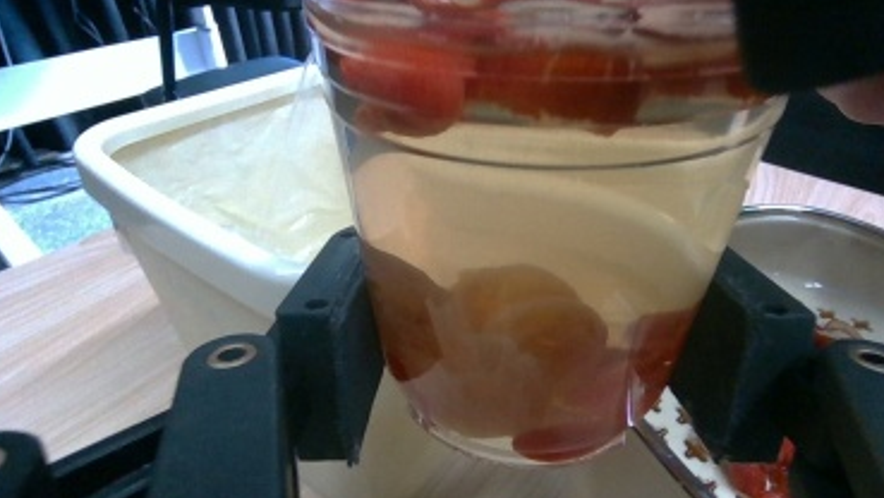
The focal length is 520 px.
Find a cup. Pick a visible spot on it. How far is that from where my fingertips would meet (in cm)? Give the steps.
Where the fingertips would meet: at (516, 279), depth ≈ 11.4 cm
Cup: at (554, 120), depth ≈ 5.6 cm
Ahead = object depth - fingertip depth = 5.6 - 11.4 = -5.8 cm
Right of the fingertips ≈ -0.1 cm
Down from the fingertips ≈ -2.1 cm
Distance = √(ahead² + right² + down²) = √((-5.8)² + (-0.1)² + (-2.1)²) = 6.2 cm
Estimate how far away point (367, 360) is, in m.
0.085
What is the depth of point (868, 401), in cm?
6.0
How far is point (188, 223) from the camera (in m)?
0.160
